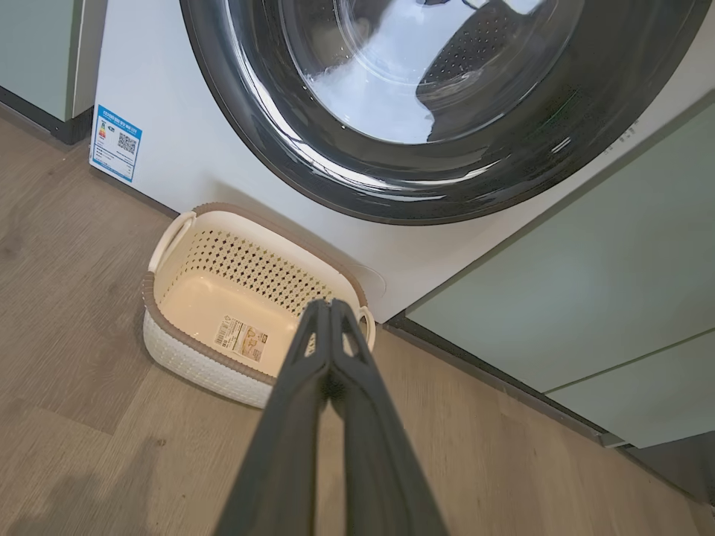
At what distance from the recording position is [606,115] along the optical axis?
374 millimetres

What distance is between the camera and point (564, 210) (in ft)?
1.65

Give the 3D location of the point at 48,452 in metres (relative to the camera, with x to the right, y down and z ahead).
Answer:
(-0.332, 0.201, 0.368)

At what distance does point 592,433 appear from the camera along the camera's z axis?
41.44 inches

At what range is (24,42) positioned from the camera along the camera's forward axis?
0.41 meters

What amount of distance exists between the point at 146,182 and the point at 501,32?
20.71 inches

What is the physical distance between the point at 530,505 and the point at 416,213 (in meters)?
0.68

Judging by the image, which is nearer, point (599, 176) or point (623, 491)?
point (599, 176)

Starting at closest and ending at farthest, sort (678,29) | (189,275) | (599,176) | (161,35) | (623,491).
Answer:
(678,29) → (161,35) → (599,176) → (189,275) → (623,491)

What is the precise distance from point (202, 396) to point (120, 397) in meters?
0.10

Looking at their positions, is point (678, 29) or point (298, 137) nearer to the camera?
point (678, 29)

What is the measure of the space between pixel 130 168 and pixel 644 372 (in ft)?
3.33

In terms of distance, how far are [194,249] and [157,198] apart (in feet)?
0.42

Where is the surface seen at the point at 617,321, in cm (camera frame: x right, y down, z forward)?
(44.3, 9.2, 65.4)

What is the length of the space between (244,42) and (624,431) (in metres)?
1.17

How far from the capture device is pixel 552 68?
0.37m

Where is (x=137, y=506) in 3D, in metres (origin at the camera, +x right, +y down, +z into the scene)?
(-0.242, 0.265, 0.388)

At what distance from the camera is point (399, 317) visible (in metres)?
0.75

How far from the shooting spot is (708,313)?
620 millimetres

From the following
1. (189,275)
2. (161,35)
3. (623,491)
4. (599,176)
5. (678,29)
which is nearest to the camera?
(678,29)

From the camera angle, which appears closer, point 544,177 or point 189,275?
point 544,177

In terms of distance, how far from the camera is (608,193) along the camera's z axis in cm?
47.8

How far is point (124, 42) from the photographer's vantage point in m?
0.41
